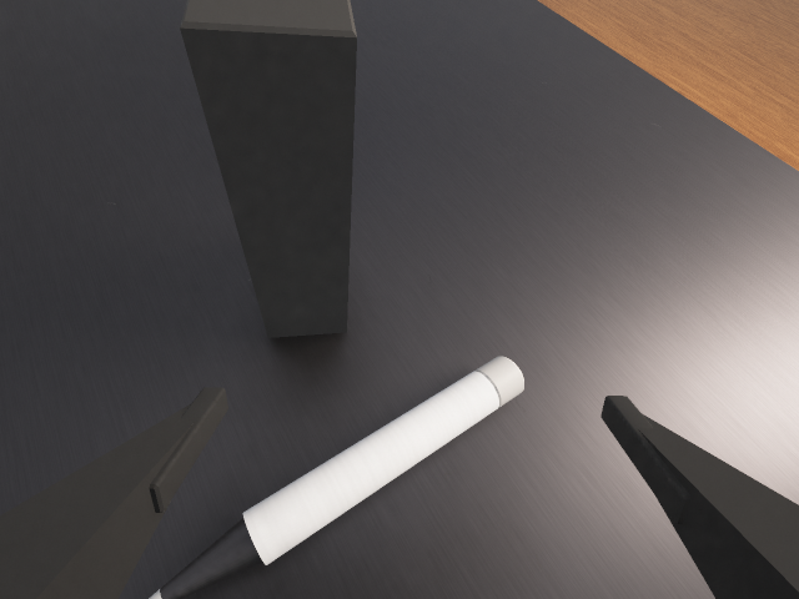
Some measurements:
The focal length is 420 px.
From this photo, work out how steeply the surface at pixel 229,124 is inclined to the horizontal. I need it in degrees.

Roughly 90 degrees.

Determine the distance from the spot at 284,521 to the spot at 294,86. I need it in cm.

Roughly 11.3 centimeters.

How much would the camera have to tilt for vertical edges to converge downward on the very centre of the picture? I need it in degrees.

Roughly 35 degrees.

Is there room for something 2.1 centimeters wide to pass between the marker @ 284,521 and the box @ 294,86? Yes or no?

Yes.

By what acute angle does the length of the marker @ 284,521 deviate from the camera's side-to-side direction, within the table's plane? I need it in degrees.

Roughly 33 degrees.

